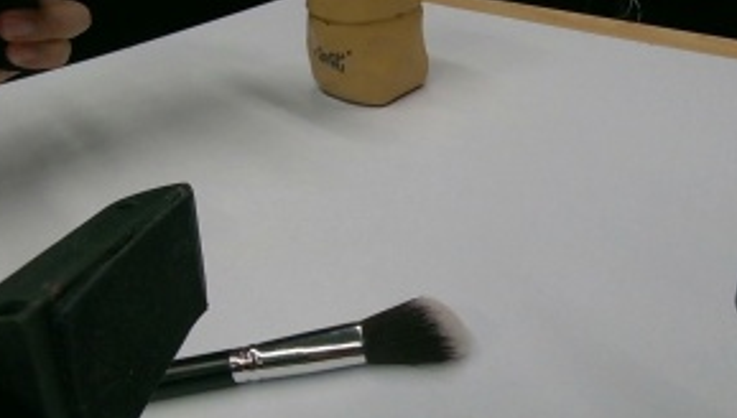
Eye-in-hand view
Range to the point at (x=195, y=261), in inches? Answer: The point at (x=195, y=261) sits about 3 inches away.
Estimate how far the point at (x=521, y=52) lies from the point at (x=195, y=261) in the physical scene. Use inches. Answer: Estimated: 15 inches.
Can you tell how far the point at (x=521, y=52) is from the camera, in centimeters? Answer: 41 centimeters, roughly.
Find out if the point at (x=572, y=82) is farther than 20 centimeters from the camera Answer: yes
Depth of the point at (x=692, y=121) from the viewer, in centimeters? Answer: Somewhere near 30 centimeters.
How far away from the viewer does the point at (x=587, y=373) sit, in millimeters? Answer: Around 182 millimeters.
